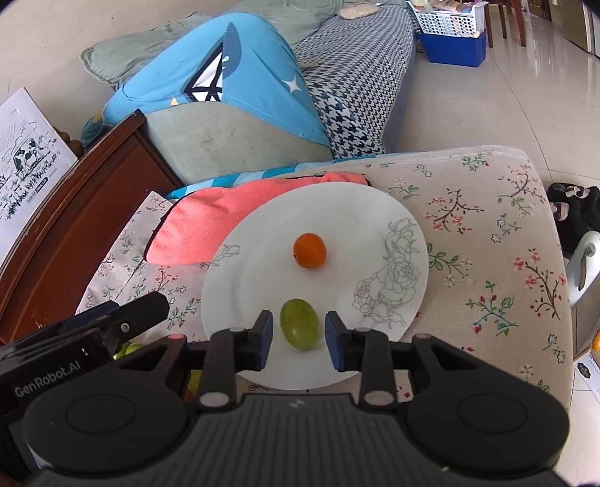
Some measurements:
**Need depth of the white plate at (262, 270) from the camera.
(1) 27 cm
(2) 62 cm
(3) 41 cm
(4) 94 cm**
(1)

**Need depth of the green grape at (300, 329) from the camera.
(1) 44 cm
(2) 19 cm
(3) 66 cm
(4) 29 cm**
(2)

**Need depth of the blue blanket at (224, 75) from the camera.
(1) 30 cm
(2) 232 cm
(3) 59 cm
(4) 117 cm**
(1)

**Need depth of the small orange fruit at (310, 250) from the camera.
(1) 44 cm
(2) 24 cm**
(2)

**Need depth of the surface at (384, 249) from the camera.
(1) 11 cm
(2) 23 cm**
(2)

